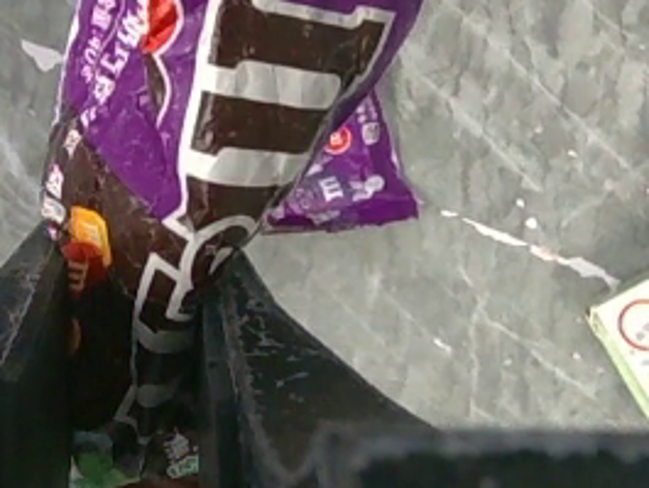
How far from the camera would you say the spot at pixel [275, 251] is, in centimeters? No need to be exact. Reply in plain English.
The distance from the camera to the spot at pixel [275, 251] is 41 cm.
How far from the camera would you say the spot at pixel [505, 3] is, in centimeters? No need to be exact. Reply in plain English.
The distance from the camera to the spot at pixel [505, 3] is 38 cm.
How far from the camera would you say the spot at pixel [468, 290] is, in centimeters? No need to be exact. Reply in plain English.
The distance from the camera to the spot at pixel [468, 290] is 39 cm.
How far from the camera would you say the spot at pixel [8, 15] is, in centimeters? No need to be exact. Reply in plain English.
The distance from the camera to the spot at pixel [8, 15] is 42 cm.
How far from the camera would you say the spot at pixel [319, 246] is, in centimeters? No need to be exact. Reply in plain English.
The distance from the camera to the spot at pixel [319, 246] is 40 cm.
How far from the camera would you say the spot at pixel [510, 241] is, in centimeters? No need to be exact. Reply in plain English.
The distance from the camera to the spot at pixel [510, 241] is 39 cm.
